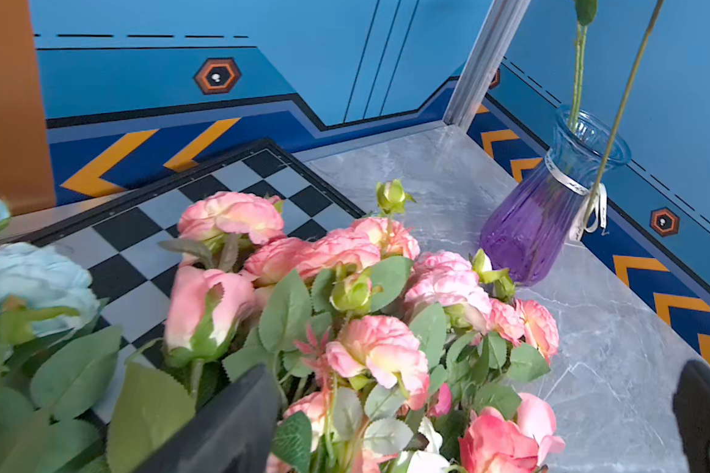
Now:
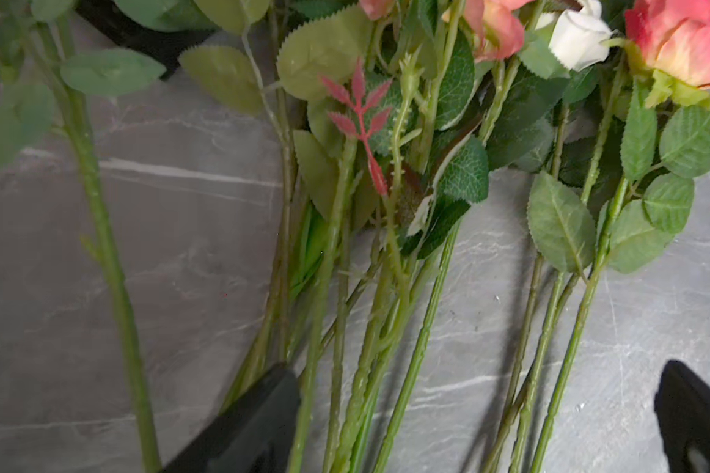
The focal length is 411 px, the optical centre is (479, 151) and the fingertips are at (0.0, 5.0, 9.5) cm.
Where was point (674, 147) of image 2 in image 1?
out of view
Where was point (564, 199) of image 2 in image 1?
out of view
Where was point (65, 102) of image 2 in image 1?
out of view
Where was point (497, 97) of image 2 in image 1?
out of view
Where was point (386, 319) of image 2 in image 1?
out of view
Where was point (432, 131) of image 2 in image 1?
out of view
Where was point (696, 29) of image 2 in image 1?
[503, 462]
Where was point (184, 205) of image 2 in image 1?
out of view
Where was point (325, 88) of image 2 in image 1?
out of view
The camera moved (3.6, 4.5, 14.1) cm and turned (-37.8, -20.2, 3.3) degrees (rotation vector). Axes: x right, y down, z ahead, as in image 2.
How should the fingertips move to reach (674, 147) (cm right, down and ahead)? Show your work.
Same point in image 1: out of view, so can't triangulate
Depth by eye ≈ 23.5 cm
Right of the camera = (x - centre x) × depth / focal length = (674 - 479) × 23.5 / 411 = 11.1 cm
Down from the camera = (y - centre y) × depth / focal length = (147 - 151) × 23.5 / 411 = -0.2 cm
From the fingertips = (right, down, depth) - fingertips = (11.1, -0.2, 23.5) - (0.0, 5.0, 9.5) = (11.1, -5.2, 14.0) cm
Between the fingers? no
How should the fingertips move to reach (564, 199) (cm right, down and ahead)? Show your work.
Same point in image 1: out of view, so can't triangulate
Depth by eye ≈ 21.9 cm
Right of the camera ≈ 4.5 cm
Down from the camera ≈ 2.4 cm
From the fingertips = (right, down, depth) - fingertips = (4.5, 2.4, 21.9) - (0.0, 5.0, 9.5) = (4.5, -2.6, 12.4) cm
Between the fingers? no
